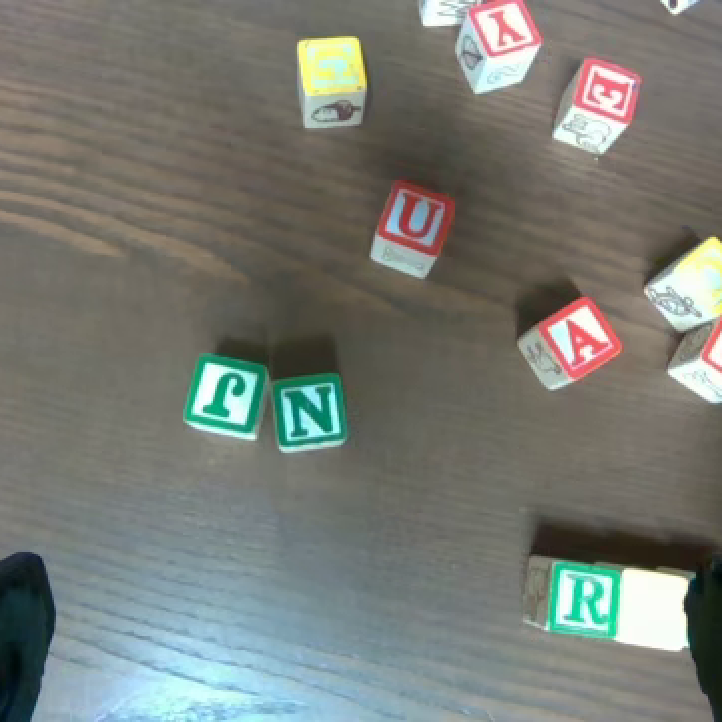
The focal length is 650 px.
**The green-edged cube near (570, 590) is where the green-faced cube near (227, 384) has to end up. Which way does it move, left or right?
a: right
b: left**
a

**Is the yellow-topped cube near (329, 69) to the right or left of the gripper in the image?
a: right
b: left**
b

**Down or up in the picture: which way must the green-edged cube near (570, 590) go to end up at the yellow-topped cube near (329, 69)?
a: up
b: down**
a

**Image-space vertical direction needed to move the green-edged cube near (570, 590) onto the green-faced cube near (227, 384): up or down?
a: down
b: up**
b

